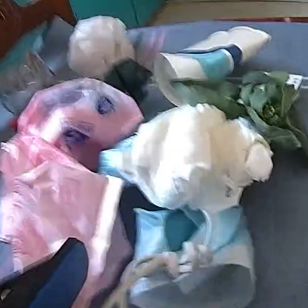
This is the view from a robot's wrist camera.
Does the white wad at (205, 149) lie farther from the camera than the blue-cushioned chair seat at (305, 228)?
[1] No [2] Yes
1
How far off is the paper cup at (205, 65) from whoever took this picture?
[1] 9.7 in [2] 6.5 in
1
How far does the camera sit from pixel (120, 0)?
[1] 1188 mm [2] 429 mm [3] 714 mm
1
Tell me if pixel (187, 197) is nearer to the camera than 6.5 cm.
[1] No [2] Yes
1
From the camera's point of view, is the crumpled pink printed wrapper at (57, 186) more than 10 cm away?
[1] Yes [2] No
1
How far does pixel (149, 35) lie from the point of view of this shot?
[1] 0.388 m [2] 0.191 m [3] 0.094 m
1
